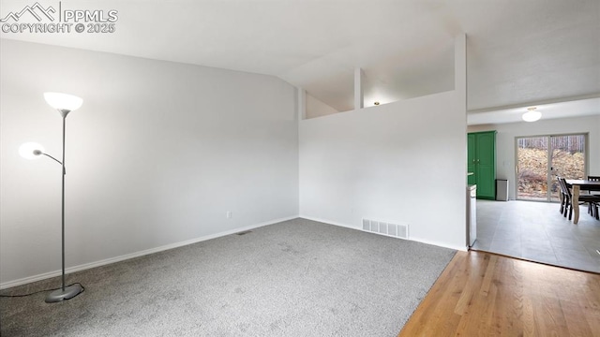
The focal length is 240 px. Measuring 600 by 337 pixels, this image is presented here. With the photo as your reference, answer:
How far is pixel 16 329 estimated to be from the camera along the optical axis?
5.97 feet

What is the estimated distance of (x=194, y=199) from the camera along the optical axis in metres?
3.78

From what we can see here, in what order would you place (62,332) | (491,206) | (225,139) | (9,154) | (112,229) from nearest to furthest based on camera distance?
(62,332)
(9,154)
(112,229)
(225,139)
(491,206)

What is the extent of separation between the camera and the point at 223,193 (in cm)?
412

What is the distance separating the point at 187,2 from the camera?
7.96 feet

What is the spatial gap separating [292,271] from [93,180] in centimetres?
269

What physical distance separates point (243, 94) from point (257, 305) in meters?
3.53

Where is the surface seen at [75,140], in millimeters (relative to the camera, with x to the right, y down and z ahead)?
(-2688, -331, 2838)

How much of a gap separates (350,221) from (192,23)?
3890 mm

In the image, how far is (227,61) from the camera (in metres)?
3.84

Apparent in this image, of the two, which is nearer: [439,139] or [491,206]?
[439,139]

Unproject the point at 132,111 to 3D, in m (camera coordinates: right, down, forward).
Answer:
(-2.26, -0.77, 3.21)

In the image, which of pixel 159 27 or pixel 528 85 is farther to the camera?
pixel 528 85

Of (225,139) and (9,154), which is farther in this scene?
(225,139)

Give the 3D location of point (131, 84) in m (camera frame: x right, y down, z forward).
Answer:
(-2.27, -1.13, 3.20)

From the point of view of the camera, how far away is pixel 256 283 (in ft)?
7.93

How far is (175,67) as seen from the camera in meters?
3.59

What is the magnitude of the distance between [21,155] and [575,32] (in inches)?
249

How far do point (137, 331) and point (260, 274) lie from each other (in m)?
1.15

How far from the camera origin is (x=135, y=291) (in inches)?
91.0

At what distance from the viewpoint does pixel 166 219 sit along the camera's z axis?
3.50m

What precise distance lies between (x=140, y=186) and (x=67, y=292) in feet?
4.53

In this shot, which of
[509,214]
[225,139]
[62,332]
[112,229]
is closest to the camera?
[62,332]
